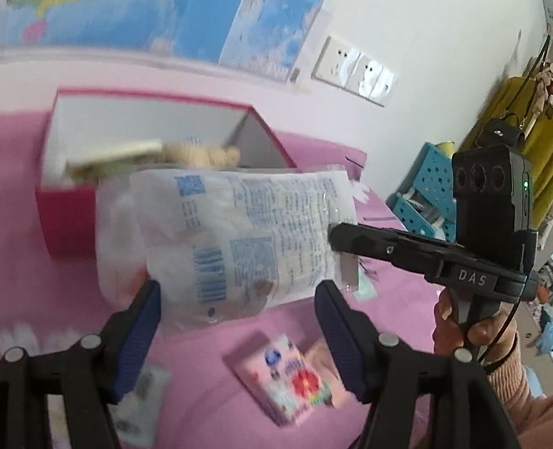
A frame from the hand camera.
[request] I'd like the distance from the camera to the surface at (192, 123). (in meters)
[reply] Close to 0.371 meters.
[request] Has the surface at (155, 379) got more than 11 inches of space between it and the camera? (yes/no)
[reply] no
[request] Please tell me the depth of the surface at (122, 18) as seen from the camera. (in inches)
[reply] Its depth is about 9.5 inches.
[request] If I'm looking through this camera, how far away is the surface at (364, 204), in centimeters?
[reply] Around 56.7 centimeters.
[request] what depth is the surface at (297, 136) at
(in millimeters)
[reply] Somewhere near 539 millimeters.
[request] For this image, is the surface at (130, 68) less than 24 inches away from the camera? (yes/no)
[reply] yes
